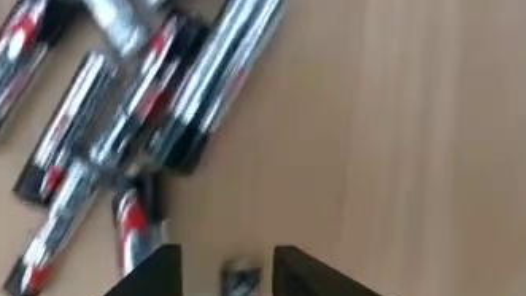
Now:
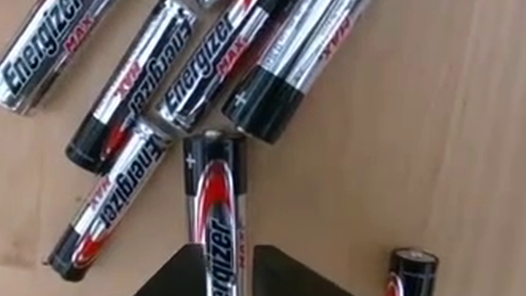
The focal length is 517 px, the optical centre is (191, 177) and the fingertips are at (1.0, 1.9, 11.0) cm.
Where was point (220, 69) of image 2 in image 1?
[139, 112]
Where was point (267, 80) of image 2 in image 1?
[180, 120]
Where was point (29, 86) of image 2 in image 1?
out of view
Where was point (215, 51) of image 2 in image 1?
[133, 98]
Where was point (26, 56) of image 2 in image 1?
out of view
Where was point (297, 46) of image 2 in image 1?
[203, 90]
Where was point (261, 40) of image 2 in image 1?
[173, 86]
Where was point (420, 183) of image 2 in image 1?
[328, 203]
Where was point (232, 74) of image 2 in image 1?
[151, 116]
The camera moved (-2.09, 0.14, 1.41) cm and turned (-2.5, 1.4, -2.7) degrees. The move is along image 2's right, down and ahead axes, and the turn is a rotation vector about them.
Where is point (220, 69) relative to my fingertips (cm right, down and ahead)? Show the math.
In image 1: (139, 112)
Lens distortion: small
Corrected for the turn = (139, 112) rotated by (2.5, -1.4, 2.7) degrees = (130, 86)
Shift in x = 130 - 220 = -90 px
Pixels from centre = 130 - 191 = -61 px
Depth = (focal length * move right - pixels from centre * move ahead) / shift = (517 * (-2.09) - (-61) * 1.41) / (-90) = (-1080.53 - (-86.01)) / (-90) = -994.52 / (-90) = 11.1 cm
Right of the camera = (x - centre x) * depth / focal length = (220 - 191) * 11.1 / 517 = 0.6 cm
Down from the camera = (y - centre y) * depth / focal length = (69 - 177) * 11.1 / 517 = -2.3 cm
From the fingertips = (right, down, depth) - fingertips = (0.6, -2.3, 11.1) - (1.0, 1.9, 11.0) = (-0.4, -4.2, 0.1) cm
Between the fingers? no
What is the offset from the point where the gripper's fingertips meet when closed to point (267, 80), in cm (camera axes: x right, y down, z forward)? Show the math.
In image 1: (180, 120)
Lens distortion: small
Corrected for the turn = (180, 120) rotated by (2.5, -1.4, 2.7) degrees = (171, 96)
Shift in x = 171 - 267 = -96 px
Pixels from centre = 171 - 191 = -20 px
Depth = (focal length * move right - pixels from centre * move ahead) / shift = (517 * (-2.09) - (-20) * 1.41) / (-96) = (-1080.53 - (-28.2)) / (-96) = -1052.33 / (-96) = 11.0 cm
Right of the camera = (x - centre x) * depth / focal length = (267 - 191) * 11.0 / 517 = 1.6 cm
Down from the camera = (y - centre y) * depth / focal length = (80 - 177) * 11.0 / 517 = -2.1 cm
From the fingertips = (right, down, depth) - fingertips = (1.6, -2.1, 11.0) - (1.0, 1.9, 11.0) = (0.6, -4.0, 0.0) cm
Between the fingers? no
